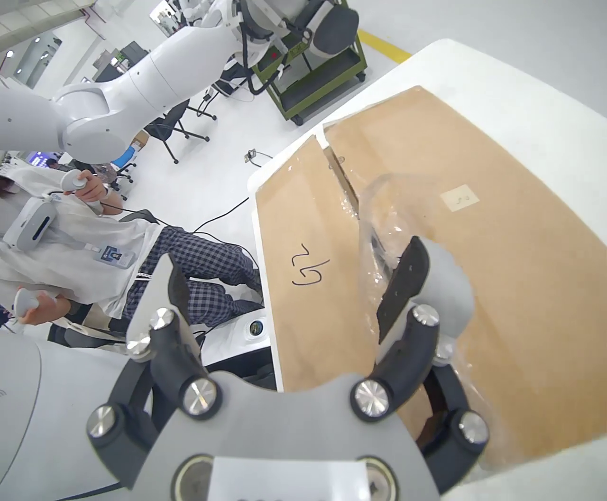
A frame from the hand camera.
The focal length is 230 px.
Q: Camera-to-point (418, 379) range?
A: 0.060 meters.
Q: Is point (397, 176) nearer the camera than point (373, 124) is? (Y/N)
A: Y.
Q: Would you say point (215, 198) or point (479, 157) is farther from the camera?
A: Point (215, 198).
Q: distance camera point (366, 28)
A: 1.894 meters.
Q: 0.66 meters — is point (98, 113) closer than that to the camera? (Y/N)
A: Y.
Q: Estimate the real-world distance between point (366, 28) and point (98, 113).
A: 2.516 meters.
Q: How far from point (215, 198) is point (418, 379)?
A: 1.955 meters.
